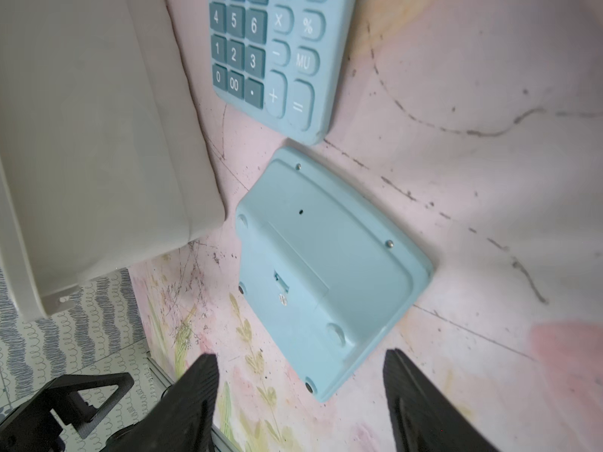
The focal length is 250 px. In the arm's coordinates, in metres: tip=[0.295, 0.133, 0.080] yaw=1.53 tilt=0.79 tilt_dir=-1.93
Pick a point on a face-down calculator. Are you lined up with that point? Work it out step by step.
Face-down calculator: at (327, 269)
Spot straight below the gripper: (361, 314)
Gap right in the picture ≈ -0.024 m
Gap up in the picture ≈ 0.014 m
Picture right, in the arm's axes = (cos(yaw), sin(yaw)) = (cos(1.53), sin(1.53)) = (0.041, 0.999)
Picture up, in the arm's axes = (-sin(yaw), cos(yaw)) = (-0.999, 0.041)
Move = gap right × picture right + gap up × picture up = -0.024 × (0.041, 0.999) + 0.014 × (-0.999, 0.041) = (-0.015, -0.023) m
Target = tip + move = (0.295, 0.133) + (-0.015, -0.023) = (0.280, 0.110) m
Length of the move = √((-0.015)² + (-0.023)²) = 0.027 m
Lined up (within 0.02 m)? 0.027 ≥ 0.02, so no
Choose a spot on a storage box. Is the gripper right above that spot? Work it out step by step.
Storage box: at (89, 136)
Spot straight below the gripper: (361, 314)
Gap right in the picture ≈ -0.165 m
Gap up in the picture ≈ 0.081 m
Picture right, in the arm's axes = (cos(yaw), sin(yaw)) = (cos(1.53), sin(1.53)) = (0.041, 0.999)
Picture up, in the arm's axes = (-sin(yaw), cos(yaw)) = (-0.999, 0.041)
Move = gap right × picture right + gap up × picture up = -0.165 × (0.041, 0.999) + 0.081 × (-0.999, 0.041) = (-0.088, -0.162) m
Target = tip + move = (0.295, 0.133) + (-0.088, -0.162) = (0.207, -0.029) m
Length of the move = √((-0.088)² + (-0.162)²) = 0.184 m
Lined up (within 0.02 m)? 0.184 ≥ 0.02, so no
